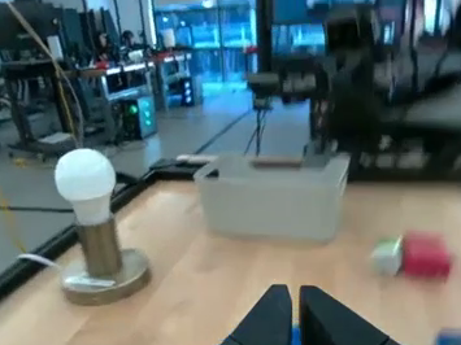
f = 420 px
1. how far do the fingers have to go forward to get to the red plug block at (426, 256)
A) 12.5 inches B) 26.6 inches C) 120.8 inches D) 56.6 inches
A)
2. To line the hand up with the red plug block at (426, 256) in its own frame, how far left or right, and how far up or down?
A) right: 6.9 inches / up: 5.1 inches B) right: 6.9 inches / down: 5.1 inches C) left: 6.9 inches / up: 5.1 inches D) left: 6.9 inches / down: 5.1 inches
B)
